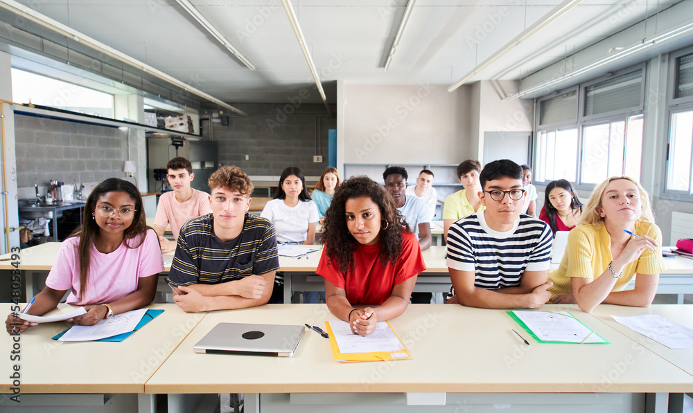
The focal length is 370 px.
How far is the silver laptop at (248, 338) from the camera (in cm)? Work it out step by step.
Opposite edges: (202, 338), (299, 342)
Physical span across the view ≈ 34.1 cm
Span in the image = √((299 - 202)² + (342 - 338)²) = 97 px
Depth = focal length × physical span / span in the image = 370 × 34.1 / 97 = 130.1 cm
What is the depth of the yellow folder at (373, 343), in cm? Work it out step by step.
Opposite edges: (330, 346), (404, 346)
Physical span across the view ≈ 24.5 cm
Span in the image = 404 - 330 = 74 px
Depth = focal length × physical span / span in the image = 370 × 24.5 / 74 = 122.5 cm
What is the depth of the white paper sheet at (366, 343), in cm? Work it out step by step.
Opposite edges: (326, 321), (404, 347)
Physical span across the view ≈ 29.8 cm
Span in the image = √((404 - 326)² + (347 - 321)²) = 82 px
Depth = focal length × physical span / span in the image = 370 × 29.8 / 82 = 134.5 cm
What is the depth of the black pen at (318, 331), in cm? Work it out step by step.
Opposite edges: (304, 323), (328, 338)
Physical span across the view ≈ 10.9 cm
Span in the image = √((328 - 304)² + (338 - 323)²) = 28 px
Depth = focal length × physical span / span in the image = 370 × 10.9 / 28 = 144.0 cm
